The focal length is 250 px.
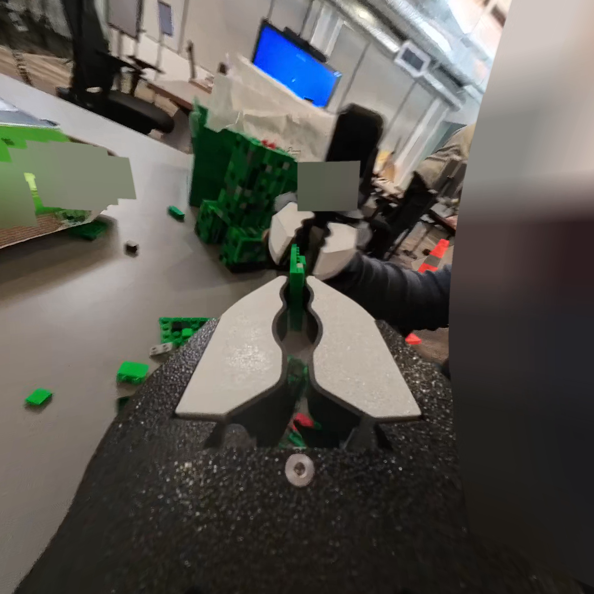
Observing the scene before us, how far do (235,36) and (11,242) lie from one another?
21.138ft

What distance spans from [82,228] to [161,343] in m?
0.160

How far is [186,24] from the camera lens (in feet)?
14.375

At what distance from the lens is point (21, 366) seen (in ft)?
0.496

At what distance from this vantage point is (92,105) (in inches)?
60.89

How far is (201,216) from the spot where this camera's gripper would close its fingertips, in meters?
0.254

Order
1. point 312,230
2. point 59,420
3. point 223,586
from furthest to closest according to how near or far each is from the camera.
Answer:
1. point 312,230
2. point 59,420
3. point 223,586

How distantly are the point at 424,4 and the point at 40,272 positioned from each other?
572.4cm

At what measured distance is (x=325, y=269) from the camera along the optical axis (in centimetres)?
17.5

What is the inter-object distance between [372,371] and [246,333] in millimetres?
44

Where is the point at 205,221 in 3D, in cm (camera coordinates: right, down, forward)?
(-12.2, -10.2, 33.3)

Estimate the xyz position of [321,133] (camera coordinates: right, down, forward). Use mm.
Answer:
(49, -321, 488)

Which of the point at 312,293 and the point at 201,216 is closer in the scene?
the point at 312,293

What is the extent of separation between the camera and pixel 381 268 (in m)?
0.364

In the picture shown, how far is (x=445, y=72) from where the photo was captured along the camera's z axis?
4795 mm

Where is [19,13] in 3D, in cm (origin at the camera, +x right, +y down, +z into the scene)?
(-354.1, -361.1, 317.4)

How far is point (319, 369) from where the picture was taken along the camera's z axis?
0.076 metres

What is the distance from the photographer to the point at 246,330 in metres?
0.090

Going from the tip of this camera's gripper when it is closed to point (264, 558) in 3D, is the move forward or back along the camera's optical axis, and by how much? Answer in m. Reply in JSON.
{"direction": "back", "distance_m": 0.105}

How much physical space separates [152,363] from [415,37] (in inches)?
249.22

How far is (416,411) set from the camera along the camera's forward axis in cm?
6.4

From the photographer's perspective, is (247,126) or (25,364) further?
(247,126)

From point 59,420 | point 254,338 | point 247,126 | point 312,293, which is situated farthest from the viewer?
point 247,126

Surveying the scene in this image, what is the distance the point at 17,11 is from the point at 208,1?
2700mm

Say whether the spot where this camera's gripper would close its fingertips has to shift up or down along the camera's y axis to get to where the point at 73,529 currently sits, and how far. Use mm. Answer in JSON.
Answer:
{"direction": "down", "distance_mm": 51}

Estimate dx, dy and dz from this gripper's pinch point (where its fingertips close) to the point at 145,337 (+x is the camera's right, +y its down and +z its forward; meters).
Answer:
(-0.123, 0.042, 0.058)

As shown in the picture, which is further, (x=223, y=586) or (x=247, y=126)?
(x=247, y=126)
